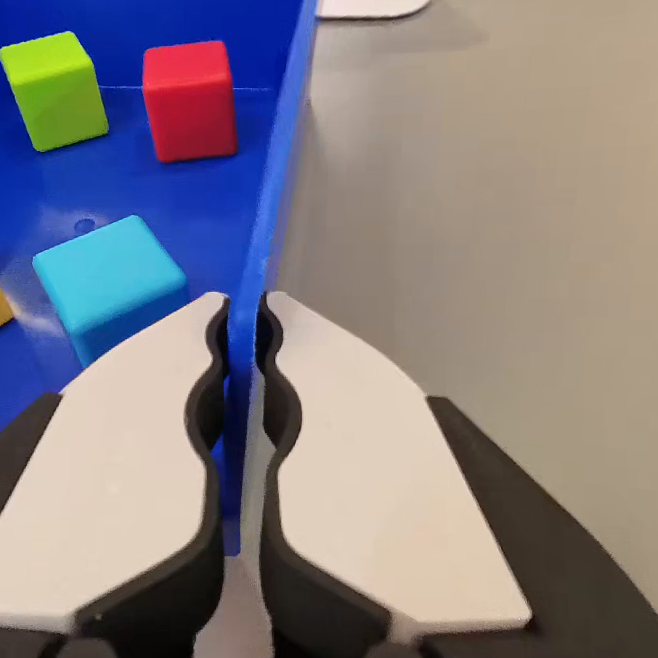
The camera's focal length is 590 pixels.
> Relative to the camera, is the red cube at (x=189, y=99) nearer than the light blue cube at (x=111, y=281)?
Nope.
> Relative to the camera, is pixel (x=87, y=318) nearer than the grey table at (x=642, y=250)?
Yep.
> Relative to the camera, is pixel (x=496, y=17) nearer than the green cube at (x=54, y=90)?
Nope.
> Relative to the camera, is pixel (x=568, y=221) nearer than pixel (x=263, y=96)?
Yep.
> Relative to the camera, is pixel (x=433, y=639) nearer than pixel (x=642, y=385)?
Yep.
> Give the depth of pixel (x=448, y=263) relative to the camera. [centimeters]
Roughly 26.5cm.
